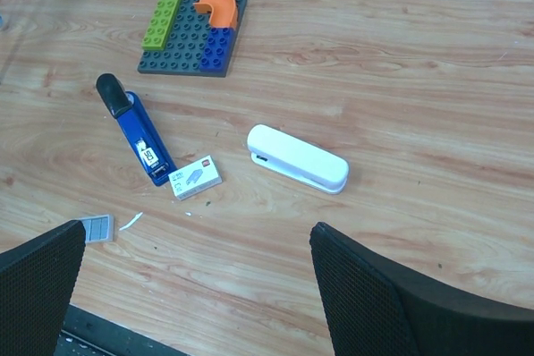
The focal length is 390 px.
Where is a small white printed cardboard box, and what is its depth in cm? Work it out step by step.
Position in the image: (197, 175)
Opposite edges: (173, 187), (215, 168)
Apparent size = √((215 - 173)² + (187 - 168)²) = 46 px
Physical size ≈ 5.3 cm
Depth = focal length · physical size / apparent size = 390 · 5.3 / 46 = 44.9 cm
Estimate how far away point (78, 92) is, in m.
0.558
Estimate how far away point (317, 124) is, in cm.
43.3
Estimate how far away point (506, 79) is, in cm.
39.3
